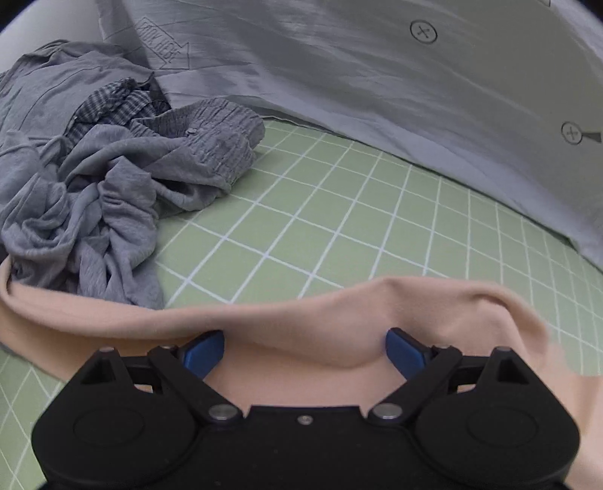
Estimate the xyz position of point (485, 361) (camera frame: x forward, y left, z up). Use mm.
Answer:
(77, -60, -33)

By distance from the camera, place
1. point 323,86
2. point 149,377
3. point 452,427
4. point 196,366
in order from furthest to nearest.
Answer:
point 323,86
point 196,366
point 149,377
point 452,427

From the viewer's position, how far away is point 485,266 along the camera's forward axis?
8.49 inches

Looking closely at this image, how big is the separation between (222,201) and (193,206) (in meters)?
0.029

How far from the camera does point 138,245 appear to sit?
0.178 meters

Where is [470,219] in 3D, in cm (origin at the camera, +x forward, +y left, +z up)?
(25.3, -16.8, 4.5)

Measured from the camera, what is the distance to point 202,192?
0.742 ft

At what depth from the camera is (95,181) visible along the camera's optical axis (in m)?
0.193

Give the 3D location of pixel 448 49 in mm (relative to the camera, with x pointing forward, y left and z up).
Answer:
(197, -143, 217)

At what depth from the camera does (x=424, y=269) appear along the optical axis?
20.8cm

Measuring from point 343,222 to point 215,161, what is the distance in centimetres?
12.1

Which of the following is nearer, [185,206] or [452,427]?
[452,427]

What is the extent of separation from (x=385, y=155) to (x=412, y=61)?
0.122 metres

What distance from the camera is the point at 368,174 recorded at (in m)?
0.284

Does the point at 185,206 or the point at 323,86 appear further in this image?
the point at 323,86

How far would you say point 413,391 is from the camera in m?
0.062

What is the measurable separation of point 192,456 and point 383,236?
0.699ft

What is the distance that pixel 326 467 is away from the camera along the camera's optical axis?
0.041 metres

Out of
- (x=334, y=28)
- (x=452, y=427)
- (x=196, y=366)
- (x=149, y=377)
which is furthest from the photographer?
(x=334, y=28)

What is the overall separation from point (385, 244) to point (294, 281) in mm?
82

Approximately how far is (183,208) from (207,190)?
0.088 feet

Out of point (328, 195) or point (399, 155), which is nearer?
point (328, 195)

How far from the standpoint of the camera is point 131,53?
311mm
